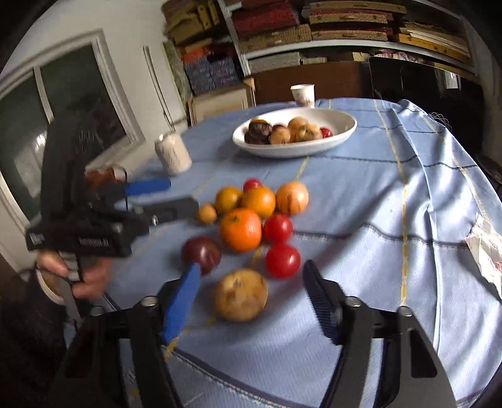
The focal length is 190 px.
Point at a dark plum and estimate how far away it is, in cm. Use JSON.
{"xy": [200, 255], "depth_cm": 16.8}
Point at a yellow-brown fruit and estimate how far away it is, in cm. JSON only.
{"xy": [241, 293], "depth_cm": 12.7}
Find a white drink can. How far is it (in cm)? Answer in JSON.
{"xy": [172, 153], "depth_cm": 36.2}
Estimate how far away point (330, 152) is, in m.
0.300
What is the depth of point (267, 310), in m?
0.137
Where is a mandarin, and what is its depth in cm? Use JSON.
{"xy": [240, 228], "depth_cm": 17.8}
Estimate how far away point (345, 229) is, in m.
0.184
